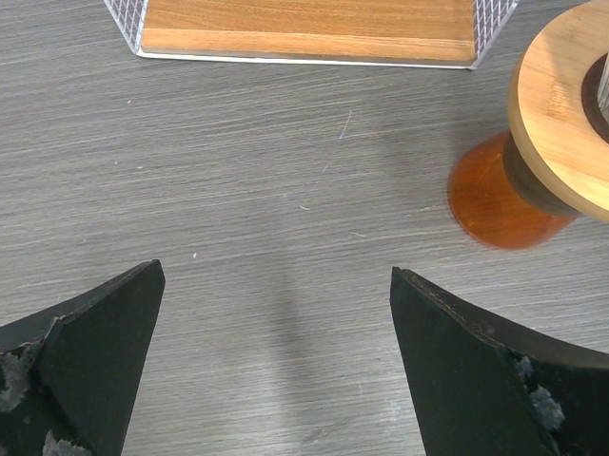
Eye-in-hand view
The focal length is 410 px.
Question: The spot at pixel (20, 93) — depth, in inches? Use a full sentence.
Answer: Seen from the camera, the spot at pixel (20, 93) lies at a depth of 14.0 in.

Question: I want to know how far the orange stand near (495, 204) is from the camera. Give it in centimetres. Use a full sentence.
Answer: The z-distance from the camera to the orange stand near (495, 204) is 28.9 cm.

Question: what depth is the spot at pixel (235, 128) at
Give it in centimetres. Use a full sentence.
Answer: In this image, the depth of the spot at pixel (235, 128) is roughly 35.1 cm.

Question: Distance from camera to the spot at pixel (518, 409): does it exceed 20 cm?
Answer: no

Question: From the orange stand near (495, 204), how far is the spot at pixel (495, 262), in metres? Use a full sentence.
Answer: The distance separating the orange stand near (495, 204) and the spot at pixel (495, 262) is roughly 0.062 m.

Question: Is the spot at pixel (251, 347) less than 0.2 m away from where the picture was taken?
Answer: no

